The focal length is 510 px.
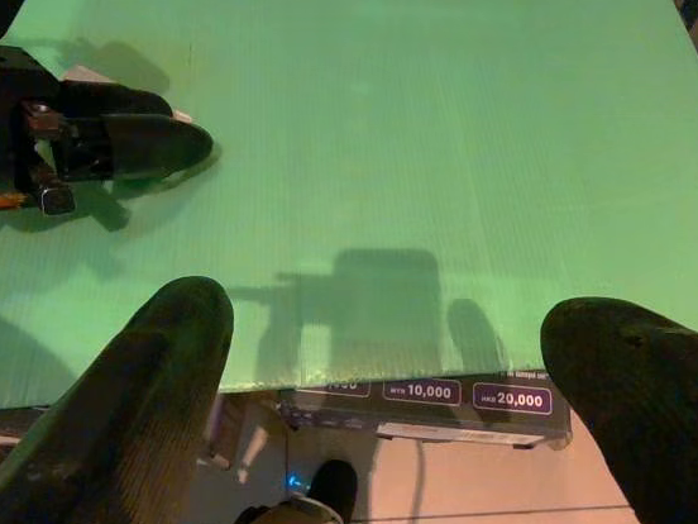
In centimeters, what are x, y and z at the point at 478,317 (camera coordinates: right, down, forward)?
(5.8, 2.5, 23.1)

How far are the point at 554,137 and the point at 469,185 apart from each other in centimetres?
5.7

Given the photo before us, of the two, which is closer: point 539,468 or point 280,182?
point 280,182

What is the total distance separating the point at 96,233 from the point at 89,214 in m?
0.01

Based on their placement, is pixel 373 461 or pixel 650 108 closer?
pixel 650 108

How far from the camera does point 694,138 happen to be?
274 millimetres

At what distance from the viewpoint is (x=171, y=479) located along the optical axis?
0.226ft

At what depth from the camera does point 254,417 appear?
724 mm

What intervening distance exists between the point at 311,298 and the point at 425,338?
54 mm

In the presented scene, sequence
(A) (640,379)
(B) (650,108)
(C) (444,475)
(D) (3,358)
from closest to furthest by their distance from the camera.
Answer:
(A) (640,379) → (D) (3,358) → (B) (650,108) → (C) (444,475)

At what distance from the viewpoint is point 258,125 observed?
0.27 metres

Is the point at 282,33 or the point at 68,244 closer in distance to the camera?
the point at 68,244

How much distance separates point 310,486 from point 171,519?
66.9 cm

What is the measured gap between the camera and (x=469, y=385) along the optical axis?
0.743 feet

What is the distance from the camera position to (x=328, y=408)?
0.740 feet

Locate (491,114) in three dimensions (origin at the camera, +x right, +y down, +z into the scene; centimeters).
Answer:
(7.7, -7.9, 27.9)

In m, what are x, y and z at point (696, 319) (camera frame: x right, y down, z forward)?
(0.157, 0.026, 0.232)

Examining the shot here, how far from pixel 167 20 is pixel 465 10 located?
0.584ft

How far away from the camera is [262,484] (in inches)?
27.12

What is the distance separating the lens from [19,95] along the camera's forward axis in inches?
7.69

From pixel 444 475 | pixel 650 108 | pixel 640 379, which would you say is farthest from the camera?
pixel 444 475

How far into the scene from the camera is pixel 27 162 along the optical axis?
0.671ft

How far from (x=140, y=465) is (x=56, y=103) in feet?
0.65
